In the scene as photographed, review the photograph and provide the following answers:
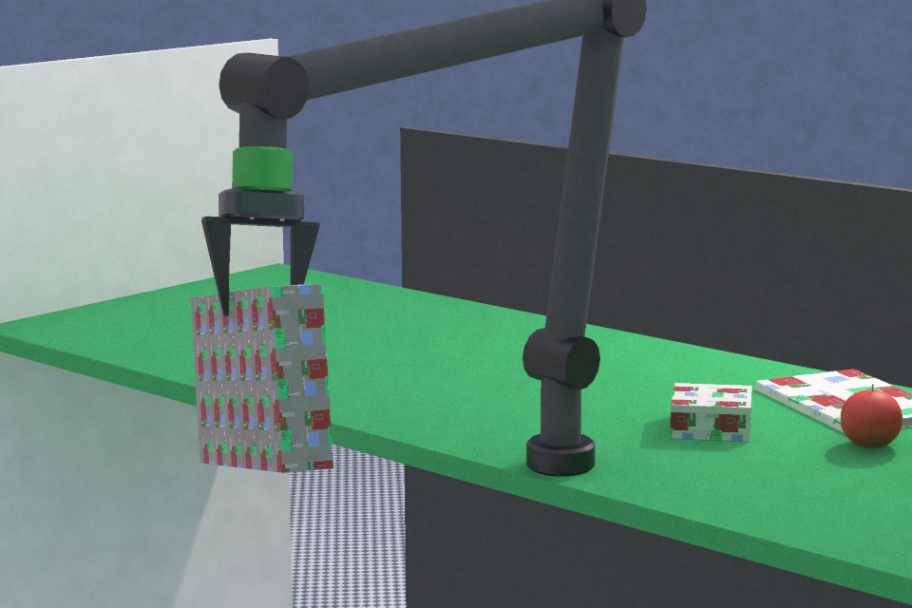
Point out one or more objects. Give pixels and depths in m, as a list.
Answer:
- box [263,379]: 2.019 m

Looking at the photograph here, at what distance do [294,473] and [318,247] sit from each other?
74.8cm

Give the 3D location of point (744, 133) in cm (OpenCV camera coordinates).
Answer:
(87.7, -51.9, 600.0)

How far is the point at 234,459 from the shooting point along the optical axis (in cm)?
212.4

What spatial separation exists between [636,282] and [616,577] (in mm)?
588

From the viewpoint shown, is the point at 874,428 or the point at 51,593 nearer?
the point at 874,428

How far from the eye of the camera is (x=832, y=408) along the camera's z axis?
2.732 metres

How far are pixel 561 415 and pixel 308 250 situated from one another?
1.613ft

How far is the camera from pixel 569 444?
249.5 cm

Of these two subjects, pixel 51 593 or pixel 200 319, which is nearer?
pixel 200 319

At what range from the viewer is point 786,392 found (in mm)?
2808

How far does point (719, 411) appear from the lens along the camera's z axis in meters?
2.622

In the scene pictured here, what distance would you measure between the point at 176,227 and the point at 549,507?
3.070 feet

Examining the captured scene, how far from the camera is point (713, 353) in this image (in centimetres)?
307.6

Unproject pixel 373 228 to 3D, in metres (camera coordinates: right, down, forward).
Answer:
(-0.245, -0.225, 5.870)

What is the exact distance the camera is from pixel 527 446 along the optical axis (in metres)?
2.509

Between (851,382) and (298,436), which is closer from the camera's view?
(298,436)

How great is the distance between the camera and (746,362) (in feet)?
9.925
